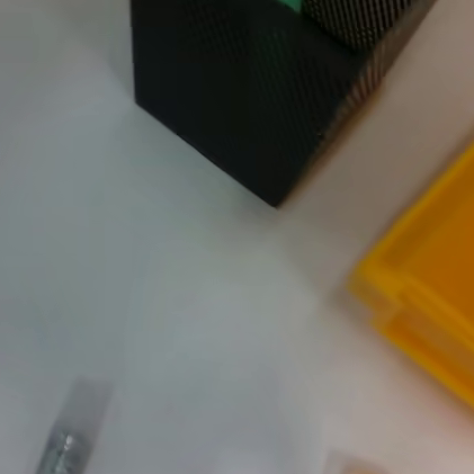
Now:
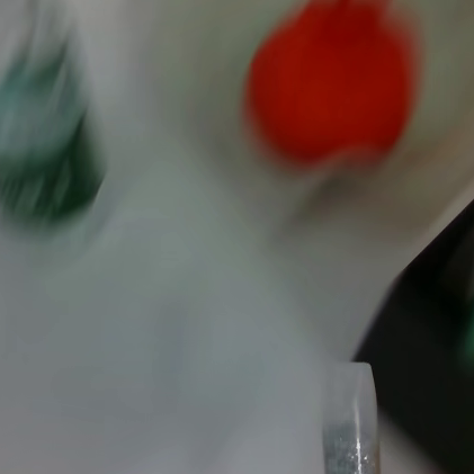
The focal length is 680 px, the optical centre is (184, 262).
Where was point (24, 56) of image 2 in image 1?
out of view
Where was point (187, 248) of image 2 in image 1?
out of view
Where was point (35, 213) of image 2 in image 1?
out of view
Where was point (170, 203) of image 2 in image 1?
out of view
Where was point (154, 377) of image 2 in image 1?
out of view
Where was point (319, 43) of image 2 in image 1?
out of view
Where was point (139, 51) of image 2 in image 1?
out of view
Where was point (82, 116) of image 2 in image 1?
out of view
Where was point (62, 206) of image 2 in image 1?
out of view
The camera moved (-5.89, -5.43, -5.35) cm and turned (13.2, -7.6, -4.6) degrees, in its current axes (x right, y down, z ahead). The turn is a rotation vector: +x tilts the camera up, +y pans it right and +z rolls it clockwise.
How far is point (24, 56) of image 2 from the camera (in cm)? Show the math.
In image 1: out of view, so can't triangulate
Depth by eye: about 25.9 cm
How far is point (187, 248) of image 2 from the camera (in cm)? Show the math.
In image 1: out of view, so can't triangulate
Depth by eye: about 36.5 cm
